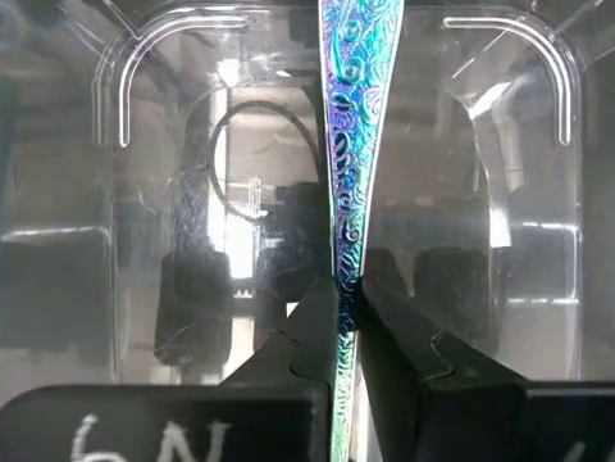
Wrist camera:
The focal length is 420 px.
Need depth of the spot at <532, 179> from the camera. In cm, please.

12.8 centimeters.

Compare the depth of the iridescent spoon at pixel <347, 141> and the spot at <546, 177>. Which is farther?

The spot at <546, 177>.

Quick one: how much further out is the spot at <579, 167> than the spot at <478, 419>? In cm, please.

8.4 centimeters.

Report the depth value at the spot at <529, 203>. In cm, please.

12.9 centimeters.

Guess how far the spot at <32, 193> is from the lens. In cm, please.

12.4 centimeters.

